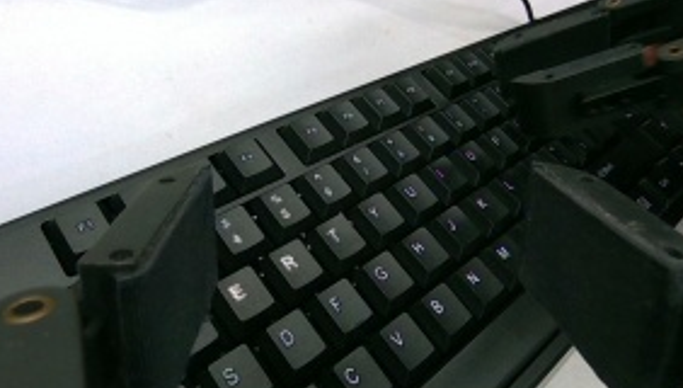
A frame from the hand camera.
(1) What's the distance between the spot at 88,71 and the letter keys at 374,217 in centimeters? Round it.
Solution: 13
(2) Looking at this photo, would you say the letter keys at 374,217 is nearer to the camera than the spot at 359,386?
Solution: no
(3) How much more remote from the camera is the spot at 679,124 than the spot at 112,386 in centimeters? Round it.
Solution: 22
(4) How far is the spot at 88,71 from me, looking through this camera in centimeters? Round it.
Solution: 21
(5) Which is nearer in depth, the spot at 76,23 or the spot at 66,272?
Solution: spot at 66,272
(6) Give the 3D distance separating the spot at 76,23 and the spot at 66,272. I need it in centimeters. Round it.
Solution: 13
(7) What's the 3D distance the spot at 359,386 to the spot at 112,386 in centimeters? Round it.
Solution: 9
